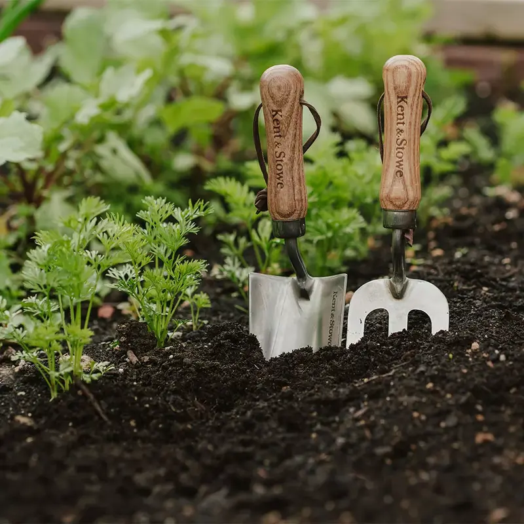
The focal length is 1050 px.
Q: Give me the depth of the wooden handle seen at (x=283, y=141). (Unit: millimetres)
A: 835mm
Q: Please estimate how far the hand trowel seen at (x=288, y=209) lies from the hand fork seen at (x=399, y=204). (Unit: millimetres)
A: 89mm
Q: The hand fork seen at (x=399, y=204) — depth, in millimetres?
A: 842mm
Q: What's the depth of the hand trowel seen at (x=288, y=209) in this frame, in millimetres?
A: 851mm
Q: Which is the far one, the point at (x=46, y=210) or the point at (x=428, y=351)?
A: the point at (x=46, y=210)
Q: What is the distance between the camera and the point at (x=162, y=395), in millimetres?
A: 811mm
